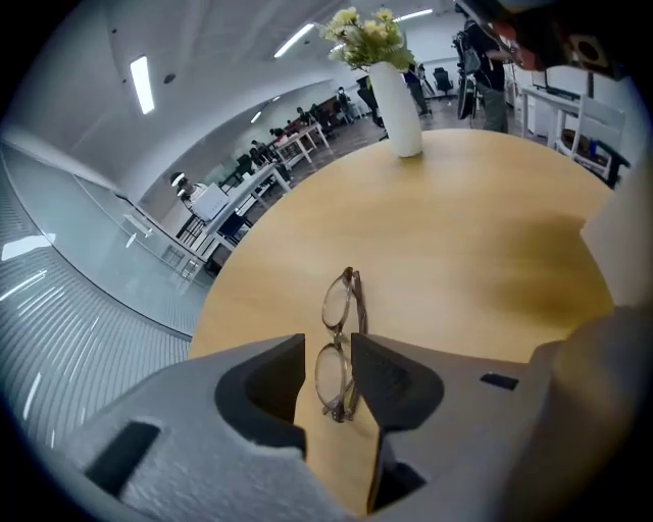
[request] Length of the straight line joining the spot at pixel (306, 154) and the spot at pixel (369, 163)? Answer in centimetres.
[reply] 402.7 cm.
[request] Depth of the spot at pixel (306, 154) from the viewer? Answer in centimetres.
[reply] 349.1 cm.
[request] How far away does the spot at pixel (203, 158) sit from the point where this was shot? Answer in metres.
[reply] 3.348 m.
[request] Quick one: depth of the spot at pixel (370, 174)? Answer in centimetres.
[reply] 32.3 cm.
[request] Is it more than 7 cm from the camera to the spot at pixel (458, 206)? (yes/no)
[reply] Yes.
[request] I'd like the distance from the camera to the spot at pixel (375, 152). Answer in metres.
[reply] 0.386 m.
